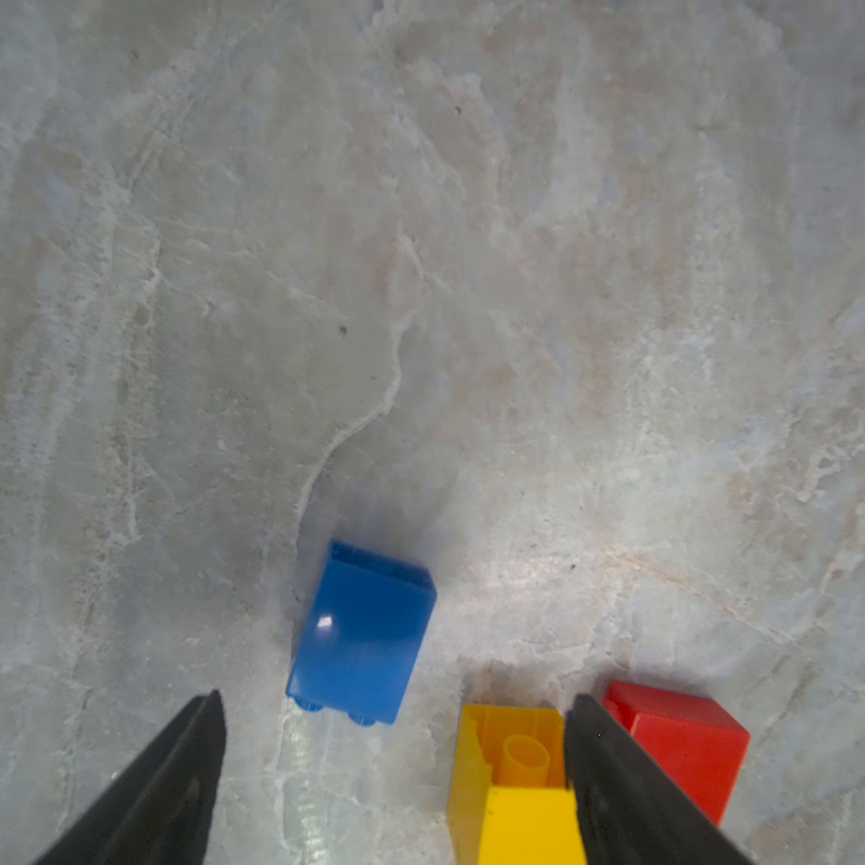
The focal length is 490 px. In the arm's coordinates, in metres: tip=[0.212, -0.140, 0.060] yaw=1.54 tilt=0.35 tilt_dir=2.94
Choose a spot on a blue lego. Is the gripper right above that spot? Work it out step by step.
Blue lego: at (360, 636)
Where the gripper would land: (380, 627)
Offset right in the picture ≈ -0.006 m
Offset up in the picture ≈ -0.002 m
Picture right, in the arm's axes = (cos(yaw), sin(yaw)) = (cos(1.54), sin(1.54)) = (0.031, 1.000)
Picture up, in the arm's axes = (-sin(yaw), cos(yaw)) = (-1.000, 0.031)
Move = offset right · picture right + offset up · picture up = -0.006 · (0.031, 1.000) + (-0.002) · (-1.000, 0.031) = (0.002, -0.006) m
Goal = tip + move = (0.212, -0.140) + (0.002, -0.006) = (0.214, -0.146) m
Distance to move = √(0.002² + (-0.006)²) = 0.006 m
Lined up (within 0.02 m)? 0.006 < 0.02, so yes
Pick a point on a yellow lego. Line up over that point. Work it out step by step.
Yellow lego: at (506, 817)
Where the gripper would land: (380, 627)
Offset right in the picture ≈ 0.031 m
Offset up in the picture ≈ -0.042 m
Picture right, in the arm's axes = (cos(yaw), sin(yaw)) = (cos(1.54), sin(1.54)) = (0.031, 1.000)
Picture up, in the arm's axes = (-sin(yaw), cos(yaw)) = (-1.000, 0.031)
Move = offset right · picture right + offset up · picture up = 0.031 · (0.031, 1.000) + (-0.042) · (-1.000, 0.031) = (0.043, 0.030) m
Goal = tip + move = (0.212, -0.140) + (0.043, 0.030) = (0.255, -0.110) m
Distance to move = √(0.043² + 0.030²) = 0.052 m
Lined up before moving (within 0.02 m)? 0.052 ≥ 0.02, so no
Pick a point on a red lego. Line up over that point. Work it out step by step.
Red lego: at (679, 741)
Where the gripper would land: (380, 627)
Offset right in the picture ≈ 0.089 m
Offset up in the picture ≈ -0.037 m
Picture right, in the arm's axes = (cos(yaw), sin(yaw)) = (cos(1.54), sin(1.54)) = (0.031, 1.000)
Picture up, in the arm's axes = (-sin(yaw), cos(yaw)) = (-1.000, 0.031)
Move = offset right · picture right + offset up · picture up = 0.089 · (0.031, 1.000) + (-0.037) · (-1.000, 0.031) = (0.040, 0.088) m
Goal = tip + move = (0.212, -0.140) + (0.040, 0.088) = (0.252, -0.052) m
Distance to move = √(0.040² + 0.088²) = 0.097 m
Lined up before moving (within 0.02 m)? 0.097 ≥ 0.02, so no
